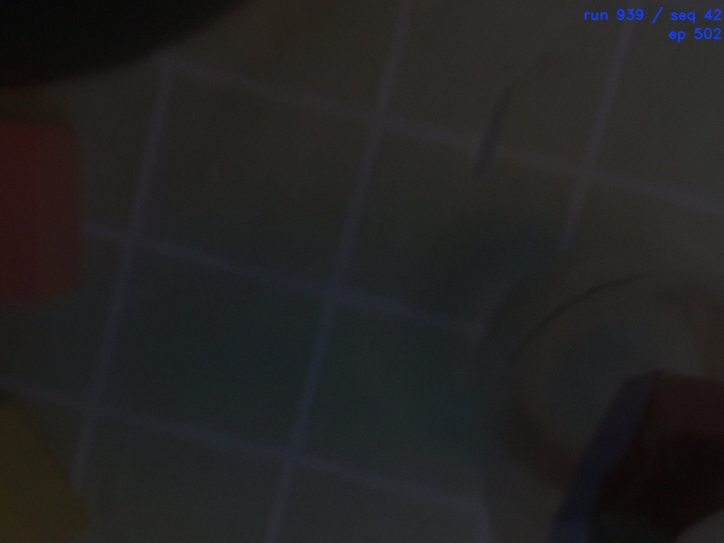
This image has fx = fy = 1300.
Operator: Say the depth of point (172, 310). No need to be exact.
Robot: ~0.32 m
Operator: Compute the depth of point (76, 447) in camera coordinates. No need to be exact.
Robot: ~0.32 m
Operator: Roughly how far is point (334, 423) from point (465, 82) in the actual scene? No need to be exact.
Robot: ~0.09 m
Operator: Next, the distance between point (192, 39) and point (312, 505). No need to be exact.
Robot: ~0.12 m
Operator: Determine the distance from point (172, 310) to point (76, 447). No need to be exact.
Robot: ~0.04 m
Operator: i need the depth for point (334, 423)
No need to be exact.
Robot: ~0.32 m
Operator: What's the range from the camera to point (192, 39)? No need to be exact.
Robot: ~0.31 m
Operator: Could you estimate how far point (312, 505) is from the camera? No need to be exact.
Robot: ~0.32 m
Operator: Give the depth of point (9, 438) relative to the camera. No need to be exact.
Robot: ~0.29 m
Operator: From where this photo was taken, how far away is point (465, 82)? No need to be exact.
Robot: ~0.31 m
